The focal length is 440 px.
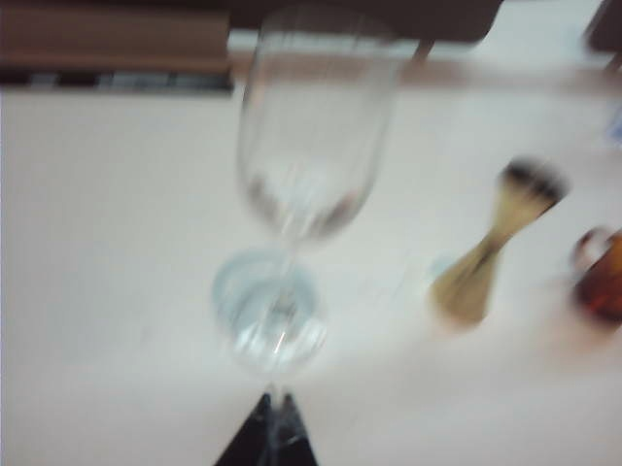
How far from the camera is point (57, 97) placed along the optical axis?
19.66 inches

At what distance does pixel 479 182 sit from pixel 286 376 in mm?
330

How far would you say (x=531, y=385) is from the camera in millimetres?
342

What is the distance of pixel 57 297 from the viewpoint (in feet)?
1.086

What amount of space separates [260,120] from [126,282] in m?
0.212

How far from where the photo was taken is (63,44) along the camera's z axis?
555 mm

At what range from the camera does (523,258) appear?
1.434 ft

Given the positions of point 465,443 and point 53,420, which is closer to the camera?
point 53,420

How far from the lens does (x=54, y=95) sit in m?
0.500

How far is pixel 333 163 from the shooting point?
210mm

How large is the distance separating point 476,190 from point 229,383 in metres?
0.346

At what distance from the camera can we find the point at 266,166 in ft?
0.708

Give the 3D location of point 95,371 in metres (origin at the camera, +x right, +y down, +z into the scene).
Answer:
(-0.151, 0.092, 0.299)

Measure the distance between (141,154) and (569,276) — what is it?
1.451ft

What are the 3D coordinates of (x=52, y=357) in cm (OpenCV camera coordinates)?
(-18.0, 8.4, 30.0)

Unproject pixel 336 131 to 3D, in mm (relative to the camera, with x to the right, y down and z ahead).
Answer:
(8, -47, 200)

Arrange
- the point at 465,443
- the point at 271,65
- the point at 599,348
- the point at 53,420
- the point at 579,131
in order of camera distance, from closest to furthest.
the point at 271,65 < the point at 53,420 < the point at 465,443 < the point at 599,348 < the point at 579,131

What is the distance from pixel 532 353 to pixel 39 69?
61.5 centimetres

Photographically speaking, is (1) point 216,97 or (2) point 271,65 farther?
(1) point 216,97

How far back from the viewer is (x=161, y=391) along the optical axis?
29.6 centimetres

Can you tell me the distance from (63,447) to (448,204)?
396 mm

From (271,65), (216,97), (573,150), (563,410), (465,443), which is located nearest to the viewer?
(271,65)

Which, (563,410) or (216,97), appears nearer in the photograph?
(563,410)
